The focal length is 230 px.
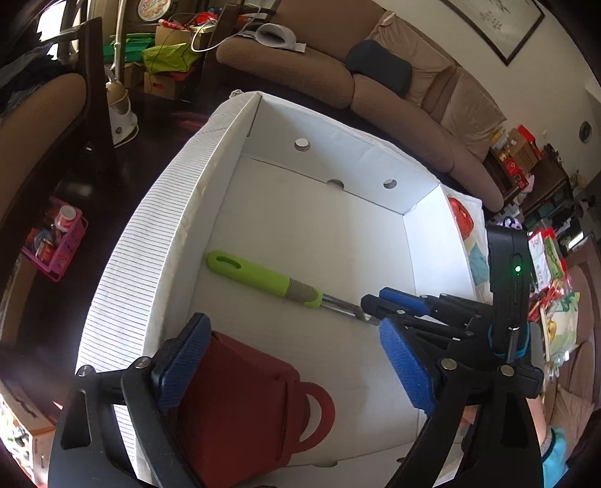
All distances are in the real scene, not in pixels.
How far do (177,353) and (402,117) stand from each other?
3.742 ft

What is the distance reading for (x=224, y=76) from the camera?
2.570ft

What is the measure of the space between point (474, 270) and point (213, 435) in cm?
58.3

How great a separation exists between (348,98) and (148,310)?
1.002 metres

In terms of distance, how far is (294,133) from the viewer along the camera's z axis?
0.919 feet

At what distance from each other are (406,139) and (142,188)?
1114 mm

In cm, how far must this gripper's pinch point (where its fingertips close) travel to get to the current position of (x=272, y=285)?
9.8

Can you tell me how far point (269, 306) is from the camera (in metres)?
0.227

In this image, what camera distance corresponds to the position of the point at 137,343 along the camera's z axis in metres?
0.165

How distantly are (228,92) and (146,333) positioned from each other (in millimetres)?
1116

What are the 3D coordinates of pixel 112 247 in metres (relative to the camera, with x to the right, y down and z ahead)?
(-0.542, -0.006, 0.530)

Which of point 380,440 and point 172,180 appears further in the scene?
point 172,180

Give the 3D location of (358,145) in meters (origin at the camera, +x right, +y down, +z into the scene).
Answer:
(0.086, -0.142, 0.284)

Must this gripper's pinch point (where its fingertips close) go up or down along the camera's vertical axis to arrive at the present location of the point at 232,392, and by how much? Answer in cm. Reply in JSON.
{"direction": "down", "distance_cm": 5.2}

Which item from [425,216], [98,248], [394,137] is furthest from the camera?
[394,137]

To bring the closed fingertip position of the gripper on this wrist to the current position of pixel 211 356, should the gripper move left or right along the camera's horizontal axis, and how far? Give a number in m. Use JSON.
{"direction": "left", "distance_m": 0.051}

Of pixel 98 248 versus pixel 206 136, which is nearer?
pixel 206 136

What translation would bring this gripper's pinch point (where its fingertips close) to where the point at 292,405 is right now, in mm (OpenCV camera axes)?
(-2, 82, 15)

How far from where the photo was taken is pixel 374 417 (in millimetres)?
207

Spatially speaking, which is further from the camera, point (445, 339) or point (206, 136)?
point (206, 136)

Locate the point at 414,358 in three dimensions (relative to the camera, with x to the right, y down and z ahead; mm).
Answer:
(48, 44, 78)

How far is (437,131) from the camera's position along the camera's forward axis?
3.203ft

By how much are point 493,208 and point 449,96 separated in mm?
821

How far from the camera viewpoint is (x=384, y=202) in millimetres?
368

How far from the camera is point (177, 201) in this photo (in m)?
0.249

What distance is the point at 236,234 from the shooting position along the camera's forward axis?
0.249 m

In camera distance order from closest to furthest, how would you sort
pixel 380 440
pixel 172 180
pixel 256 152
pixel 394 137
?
pixel 380 440
pixel 172 180
pixel 256 152
pixel 394 137
